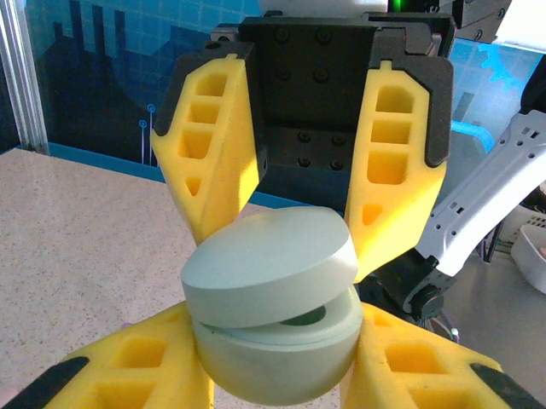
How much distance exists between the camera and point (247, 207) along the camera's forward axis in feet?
2.238

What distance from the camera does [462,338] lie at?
19.89 inches

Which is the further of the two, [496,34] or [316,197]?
[316,197]

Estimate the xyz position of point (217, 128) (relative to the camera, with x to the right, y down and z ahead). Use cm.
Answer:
(-1.7, -2.4, 10.4)

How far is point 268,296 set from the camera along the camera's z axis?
62 mm

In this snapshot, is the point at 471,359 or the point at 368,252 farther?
the point at 368,252

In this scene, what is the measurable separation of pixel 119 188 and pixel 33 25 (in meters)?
0.355

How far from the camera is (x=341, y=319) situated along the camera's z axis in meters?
0.068

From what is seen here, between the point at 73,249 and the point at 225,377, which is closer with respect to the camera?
the point at 225,377

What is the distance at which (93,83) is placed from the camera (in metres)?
0.682

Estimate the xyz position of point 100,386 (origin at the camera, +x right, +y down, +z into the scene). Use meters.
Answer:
(-0.030, 0.031, 0.056)

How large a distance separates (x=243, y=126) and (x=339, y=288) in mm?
74

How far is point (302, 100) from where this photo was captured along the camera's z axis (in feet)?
0.466

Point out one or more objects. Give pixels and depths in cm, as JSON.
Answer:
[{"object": "mint green charging case", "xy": [271, 285], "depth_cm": 6.2}]

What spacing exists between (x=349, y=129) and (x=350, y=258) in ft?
0.286

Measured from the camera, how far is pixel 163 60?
25.23 inches

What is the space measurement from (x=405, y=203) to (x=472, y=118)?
658 mm

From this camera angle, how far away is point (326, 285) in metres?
0.066
